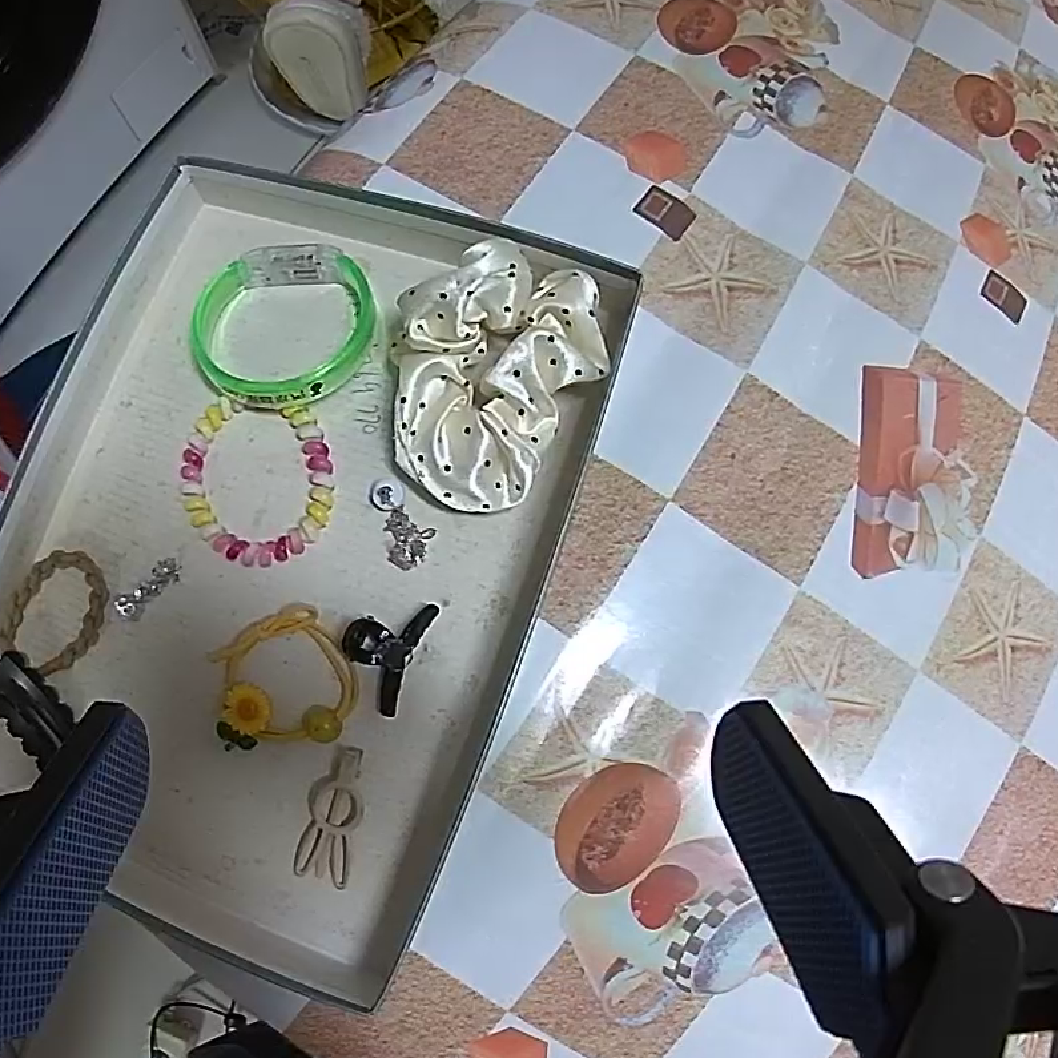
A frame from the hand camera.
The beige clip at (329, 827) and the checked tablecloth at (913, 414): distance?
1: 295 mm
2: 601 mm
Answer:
1
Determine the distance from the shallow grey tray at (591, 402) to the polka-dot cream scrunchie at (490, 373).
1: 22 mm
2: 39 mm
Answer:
2
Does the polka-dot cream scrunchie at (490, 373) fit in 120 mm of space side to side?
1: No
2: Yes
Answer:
2
